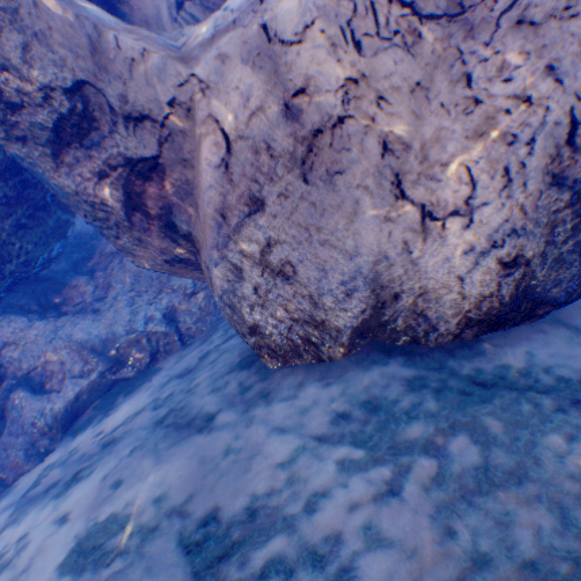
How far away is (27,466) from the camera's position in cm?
519

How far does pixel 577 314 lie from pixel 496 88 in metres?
1.87

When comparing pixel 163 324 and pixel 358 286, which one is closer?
pixel 358 286

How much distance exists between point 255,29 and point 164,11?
2.29m

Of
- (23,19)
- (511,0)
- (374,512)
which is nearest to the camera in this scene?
(374,512)

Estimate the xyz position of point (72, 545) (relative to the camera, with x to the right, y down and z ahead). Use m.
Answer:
(-1.38, 1.61, 2.72)

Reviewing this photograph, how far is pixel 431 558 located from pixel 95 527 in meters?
2.04

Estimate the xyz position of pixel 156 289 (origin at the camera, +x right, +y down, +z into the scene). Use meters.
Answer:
(-1.92, -0.02, 6.14)

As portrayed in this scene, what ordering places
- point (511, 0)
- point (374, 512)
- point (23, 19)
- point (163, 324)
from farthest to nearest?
point (163, 324)
point (23, 19)
point (511, 0)
point (374, 512)

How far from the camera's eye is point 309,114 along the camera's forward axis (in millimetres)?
3142

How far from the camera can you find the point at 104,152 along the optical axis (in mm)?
4054

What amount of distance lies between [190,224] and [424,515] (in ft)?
10.0

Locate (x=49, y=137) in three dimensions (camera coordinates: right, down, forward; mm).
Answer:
(-2306, -1463, 4051)

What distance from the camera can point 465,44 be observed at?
317 centimetres

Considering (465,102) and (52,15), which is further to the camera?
(52,15)

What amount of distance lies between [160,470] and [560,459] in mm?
2462

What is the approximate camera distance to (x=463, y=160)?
3.07 meters

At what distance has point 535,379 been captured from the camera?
2933 millimetres

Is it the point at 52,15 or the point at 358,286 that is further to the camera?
the point at 52,15

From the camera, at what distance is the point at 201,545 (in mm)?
2356

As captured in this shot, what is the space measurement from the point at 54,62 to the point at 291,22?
213 cm

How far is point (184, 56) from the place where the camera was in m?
3.69

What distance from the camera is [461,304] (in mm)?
3087
